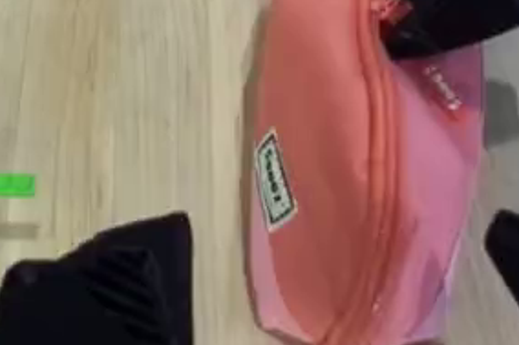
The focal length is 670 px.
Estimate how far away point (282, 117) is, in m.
0.27
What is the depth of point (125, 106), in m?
0.32
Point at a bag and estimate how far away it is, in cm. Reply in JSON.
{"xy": [368, 121], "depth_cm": 22.6}
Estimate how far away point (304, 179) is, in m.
0.25
